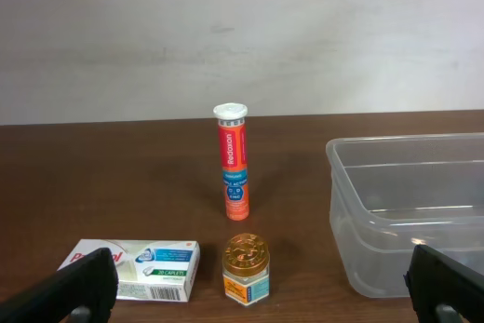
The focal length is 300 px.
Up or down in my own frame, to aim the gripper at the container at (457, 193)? down
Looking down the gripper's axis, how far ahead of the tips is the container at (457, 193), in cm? approx. 22.8 cm
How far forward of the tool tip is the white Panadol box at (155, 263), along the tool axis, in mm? approx. 126 mm
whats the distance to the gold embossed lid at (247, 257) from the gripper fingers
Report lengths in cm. approx. 15.9 cm
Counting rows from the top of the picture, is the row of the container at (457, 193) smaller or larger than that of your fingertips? smaller
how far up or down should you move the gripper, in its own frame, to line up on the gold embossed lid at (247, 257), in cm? down by 11.0 cm
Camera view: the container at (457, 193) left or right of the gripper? right
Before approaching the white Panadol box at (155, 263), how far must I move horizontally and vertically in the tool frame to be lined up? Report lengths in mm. left by 96 mm, then down by 131 mm
